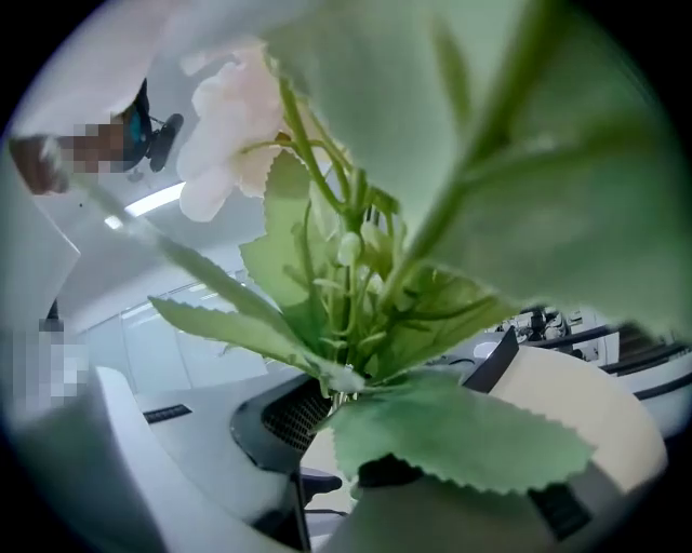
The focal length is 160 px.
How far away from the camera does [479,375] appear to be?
264mm

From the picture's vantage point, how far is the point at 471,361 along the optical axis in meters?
0.31
